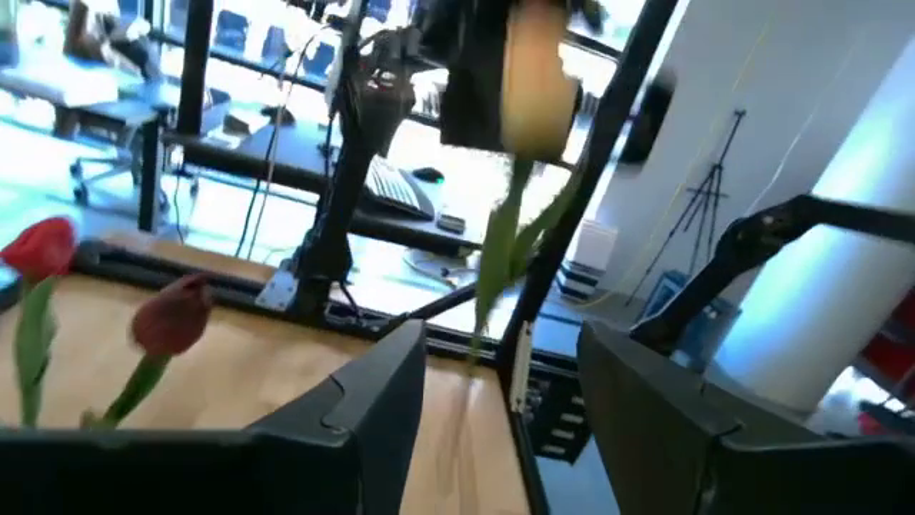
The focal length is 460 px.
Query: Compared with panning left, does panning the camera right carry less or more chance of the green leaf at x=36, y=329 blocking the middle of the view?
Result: Less.
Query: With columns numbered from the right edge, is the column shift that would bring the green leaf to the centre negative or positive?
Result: Negative.
